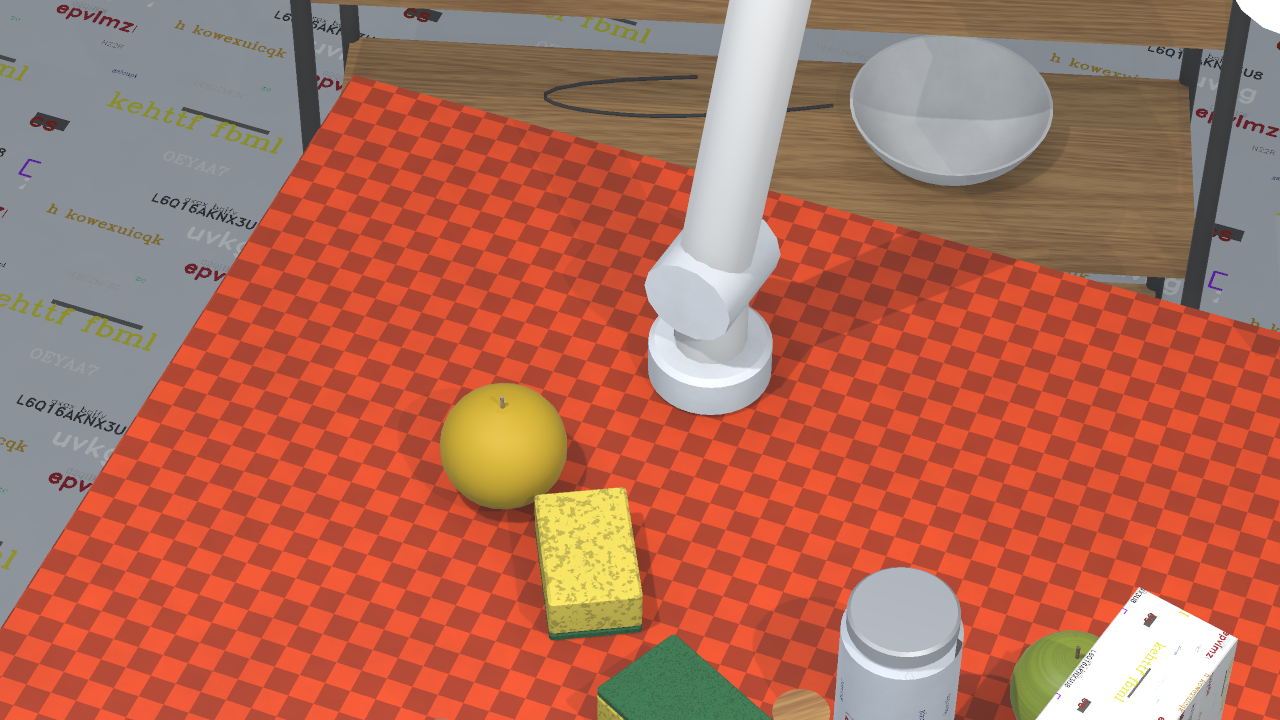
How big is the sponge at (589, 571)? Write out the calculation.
Physical span ≈ 9.6 cm
Endpoints: (579, 491), (598, 635)
Span in the image = √((598 - 579)² + (635 - 491)²) = 145 px
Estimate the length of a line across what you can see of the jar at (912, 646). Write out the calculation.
Physical span ≈ 7.1 cm
Endpoints: (839, 641), (961, 650)
Span in the image = √((961 - 839)² + (650 - 641)²) = 122 px
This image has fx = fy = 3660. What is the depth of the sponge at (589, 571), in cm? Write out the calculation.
Depth = focal length × physical span / span in the image = 3660 × 9.6 / 145 = 242.3 cm
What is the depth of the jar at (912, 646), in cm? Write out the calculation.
Depth = focal length × physical span / span in the image = 3660 × 7.1 / 122 = 213.0 cm
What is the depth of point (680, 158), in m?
3.369
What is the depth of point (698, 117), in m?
3.405
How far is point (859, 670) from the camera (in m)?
2.146
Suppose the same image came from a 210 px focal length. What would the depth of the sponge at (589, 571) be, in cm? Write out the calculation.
Depth = focal length × physical span / span in the image = 210 × 9.6 / 145 = 13.9 cm
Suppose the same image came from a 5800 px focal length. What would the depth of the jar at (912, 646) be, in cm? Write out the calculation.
Depth = focal length × physical span / span in the image = 5800 × 7.1 / 122 = 337.5 cm
